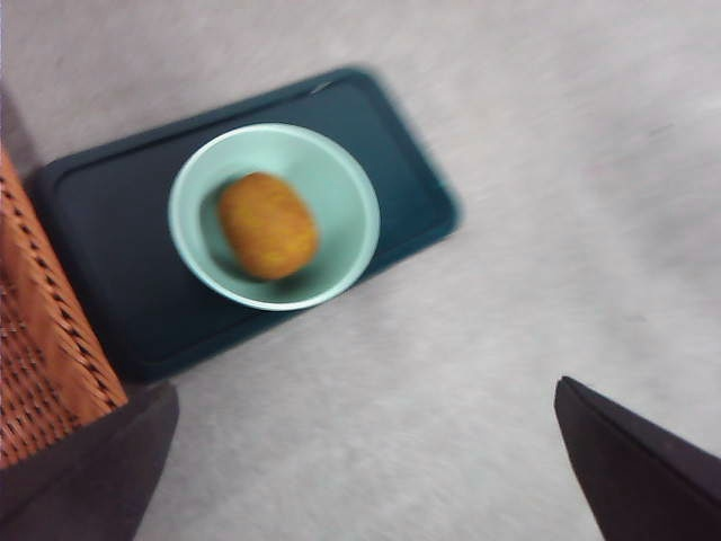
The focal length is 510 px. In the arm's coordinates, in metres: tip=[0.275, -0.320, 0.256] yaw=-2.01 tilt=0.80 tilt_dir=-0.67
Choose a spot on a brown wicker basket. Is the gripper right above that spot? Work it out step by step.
Brown wicker basket: at (59, 382)
Where the gripper would land: (291, 457)
Gap right in the picture ~ -0.135 m
Gap up in the picture ~ 0.038 m
Picture right, in the arm's axes = (cos(yaw), sin(yaw)) = (cos(-2.01), sin(-2.01)) = (-0.425, -0.905)
Picture up, in the arm's axes = (-sin(yaw), cos(yaw)) = (0.905, -0.425)
Move = gap right * picture right + gap up * picture up = -0.135 * (-0.425, -0.905) + 0.038 * (0.905, -0.425) = (0.092, 0.106) m
Target = tip + move = (0.275, -0.320) + (0.092, 0.106) = (0.367, -0.214) m
Length of the move = sqrt(0.092**2 + 0.106**2) = 0.140 m
Lined up (within 0.02 m)? 0.140 >= 0.02, so no
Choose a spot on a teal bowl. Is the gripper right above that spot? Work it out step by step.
Teal bowl: at (317, 166)
Where the gripper would land: (291, 457)
Gap right in the picture ~ 0.004 m
Gap up in the picture ~ 0.185 m
Picture right, in the arm's axes = (cos(yaw), sin(yaw)) = (cos(-2.01), sin(-2.01)) = (-0.425, -0.905)
Picture up, in the arm's axes = (-sin(yaw), cos(yaw)) = (0.905, -0.425)
Move = gap right * picture right + gap up * picture up = 0.004 * (-0.425, -0.905) + 0.185 * (0.905, -0.425) = (0.166, -0.082) m
Target = tip + move = (0.275, -0.320) + (0.166, -0.082) = (0.441, -0.402) m
Length of the move = sqrt(0.166**2 + (-0.082)**2) = 0.185 m
Lined up (within 0.02 m)? 0.185 >= 0.02, so no
